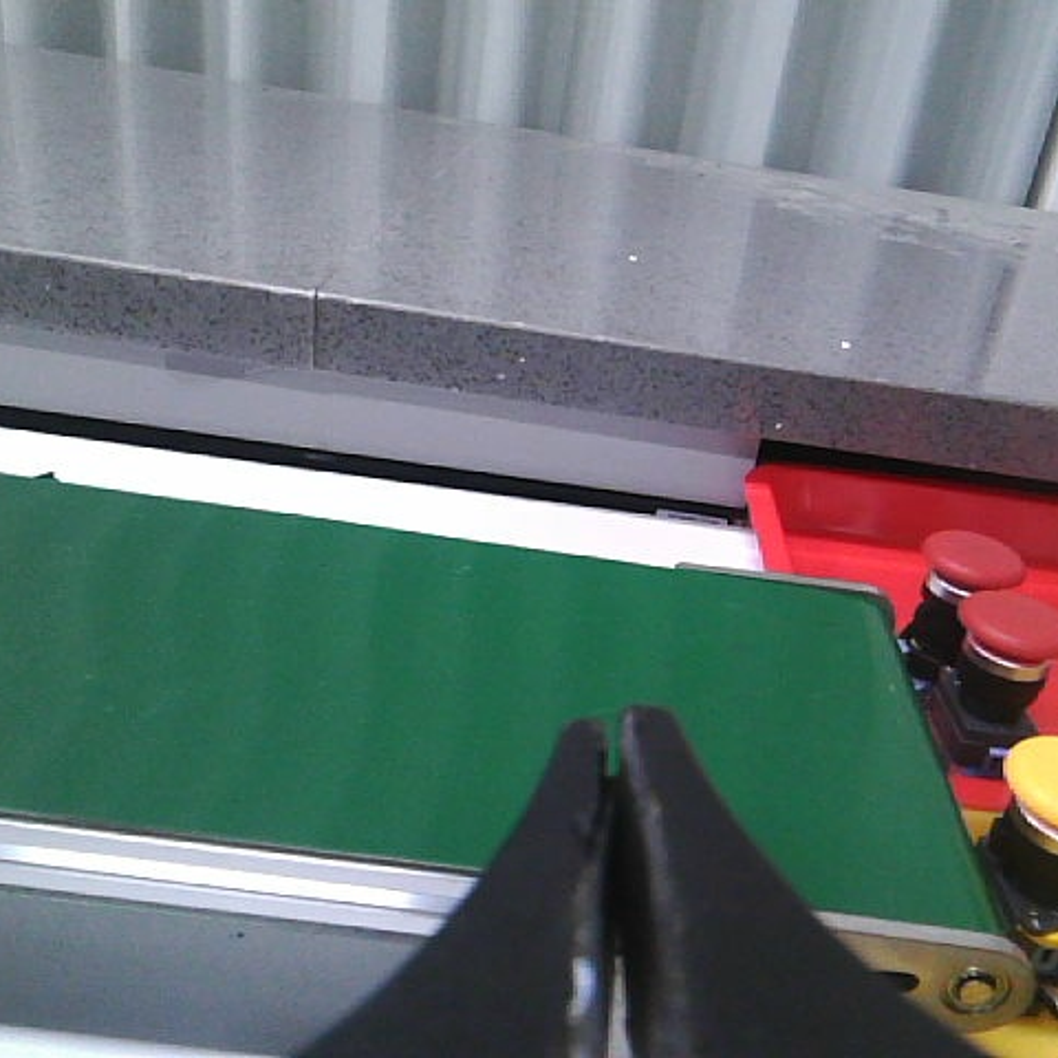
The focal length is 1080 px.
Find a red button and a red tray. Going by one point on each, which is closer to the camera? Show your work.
Red button: pixel (970, 560), depth: about 40.4 cm
Red tray: pixel (827, 523), depth: about 56.1 cm
Comparison: 40.4 < 56.1
Closer: red button
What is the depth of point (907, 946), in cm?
24.7
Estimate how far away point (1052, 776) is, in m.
0.297
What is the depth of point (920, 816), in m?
0.285
